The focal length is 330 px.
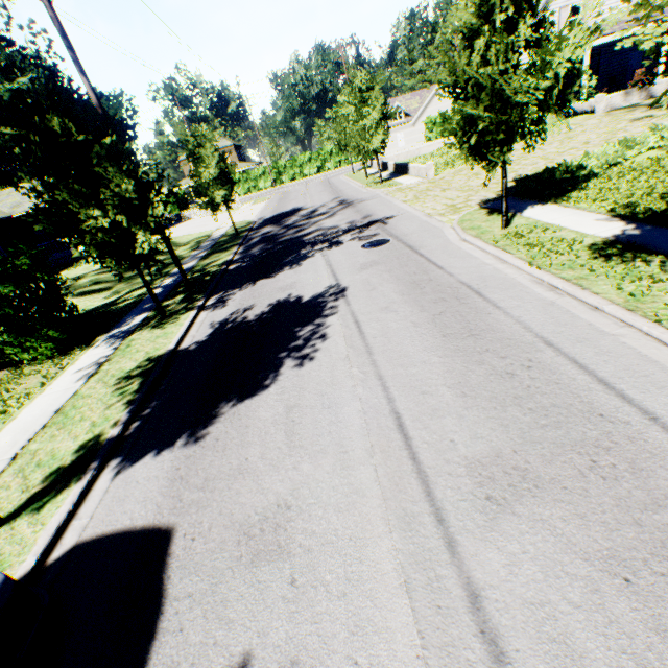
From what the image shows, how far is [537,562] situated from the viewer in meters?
2.94

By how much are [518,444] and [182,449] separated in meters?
4.89

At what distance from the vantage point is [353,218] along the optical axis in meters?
17.4

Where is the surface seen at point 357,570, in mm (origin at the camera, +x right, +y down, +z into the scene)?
(228, 2292, 3238)

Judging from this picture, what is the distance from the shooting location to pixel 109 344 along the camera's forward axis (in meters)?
10.2

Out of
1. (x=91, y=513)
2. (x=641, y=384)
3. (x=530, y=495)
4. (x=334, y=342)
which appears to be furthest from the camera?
(x=334, y=342)

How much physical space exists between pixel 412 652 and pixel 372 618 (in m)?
0.39

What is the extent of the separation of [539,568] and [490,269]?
672 centimetres

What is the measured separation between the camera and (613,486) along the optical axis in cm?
330

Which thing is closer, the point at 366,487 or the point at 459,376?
the point at 366,487

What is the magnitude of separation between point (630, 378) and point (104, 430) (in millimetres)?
8465

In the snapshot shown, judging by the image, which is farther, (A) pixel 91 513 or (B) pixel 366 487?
(A) pixel 91 513

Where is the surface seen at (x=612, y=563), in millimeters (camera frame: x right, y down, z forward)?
(2331, 1920, 2799)

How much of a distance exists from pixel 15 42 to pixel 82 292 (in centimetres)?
7276

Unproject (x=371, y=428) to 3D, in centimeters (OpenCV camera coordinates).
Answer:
(53, 134, 475)

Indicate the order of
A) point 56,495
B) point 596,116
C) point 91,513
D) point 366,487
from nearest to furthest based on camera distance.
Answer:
point 366,487 → point 91,513 → point 56,495 → point 596,116

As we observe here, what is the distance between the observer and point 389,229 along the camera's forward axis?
540 inches

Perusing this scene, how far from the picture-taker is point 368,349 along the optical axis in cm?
651

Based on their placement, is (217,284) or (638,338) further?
(217,284)

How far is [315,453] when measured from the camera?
4613 millimetres

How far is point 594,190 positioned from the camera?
1073cm

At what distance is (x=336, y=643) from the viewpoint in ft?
9.21

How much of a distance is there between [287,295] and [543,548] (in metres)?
8.45
